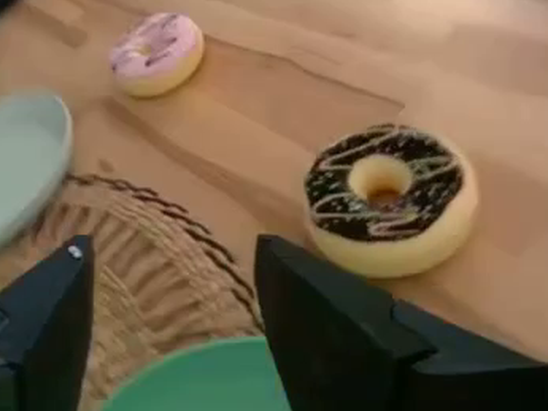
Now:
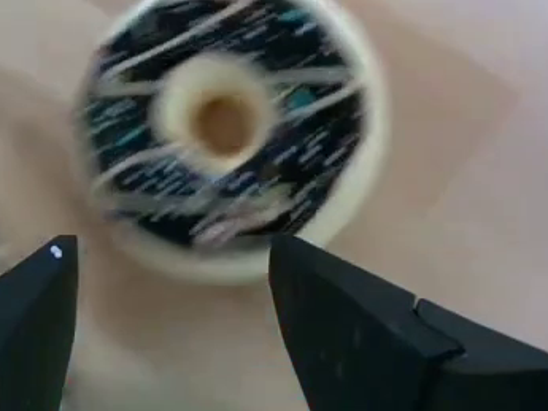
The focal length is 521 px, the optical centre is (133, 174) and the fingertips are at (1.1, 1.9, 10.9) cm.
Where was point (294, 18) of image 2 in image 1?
[422, 137]
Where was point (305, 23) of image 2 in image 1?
[427, 139]
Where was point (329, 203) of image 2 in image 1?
[442, 217]
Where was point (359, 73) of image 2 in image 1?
[456, 159]
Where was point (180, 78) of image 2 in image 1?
[360, 164]
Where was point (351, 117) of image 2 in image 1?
[455, 177]
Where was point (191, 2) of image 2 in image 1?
[368, 133]
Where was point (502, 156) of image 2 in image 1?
out of view
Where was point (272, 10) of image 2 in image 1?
[410, 135]
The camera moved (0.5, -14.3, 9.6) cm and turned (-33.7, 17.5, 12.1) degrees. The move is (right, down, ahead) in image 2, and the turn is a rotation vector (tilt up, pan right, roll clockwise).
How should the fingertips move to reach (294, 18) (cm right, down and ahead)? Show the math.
Match in image 1: (422, 137)
Lens distortion: small
With the camera's turn undone = (422, 137) rotated by (33.7, -17.5, -12.1) degrees = (234, -259)
Parallax in y = -259 - 18 = -277 px
Pixels from centre = -259 - 174 = -433 px
Depth = (focal length * move down - pixels from centre * move ahead) / parallax = (521 * (-14.3) - (-433) * 9.6) / (-277) = (-7450.3 - (-4156.8)) / (-277) = -3293.5 / (-277) = 11.9 cm
Right of the camera = (x - centre x) * depth / focal length = (294 - 133) * 11.9 / 521 = 3.7 cm
Down from the camera = (y - centre y) * depth / focal length = (18 - 174) * 11.9 / 521 = -3.6 cm
Offset = (right, down, depth) - fingertips = (3.7, -3.6, 11.9) - (1.1, 1.9, 10.9) = (2.6, -5.5, 1.0) cm
Between the fingers? no
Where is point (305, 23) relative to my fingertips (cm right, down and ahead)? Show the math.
Match in image 1: (427, 139)
Lens distortion: small
With the camera's turn undone = (427, 139) rotated by (33.7, -17.5, -12.1) degrees = (239, -257)
Parallax in y = -257 - 23 = -280 px
Pixels from centre = -257 - 174 = -431 px
Depth = (focal length * move down - pixels from centre * move ahead) / parallax = (521 * (-14.3) - (-431) * 9.6) / (-280) = (-7450.3 - (-4137.6)) / (-280) = -3312.7 / (-280) = 11.8 cm
Right of the camera = (x - centre x) * depth / focal length = (305 - 133) * 11.8 / 521 = 3.9 cm
Down from the camera = (y - centre y) * depth / focal length = (23 - 174) * 11.8 / 521 = -3.4 cm
Offset = (right, down, depth) - fingertips = (3.9, -3.4, 11.8) - (1.1, 1.9, 10.9) = (2.8, -5.3, 0.9) cm
Between the fingers? no
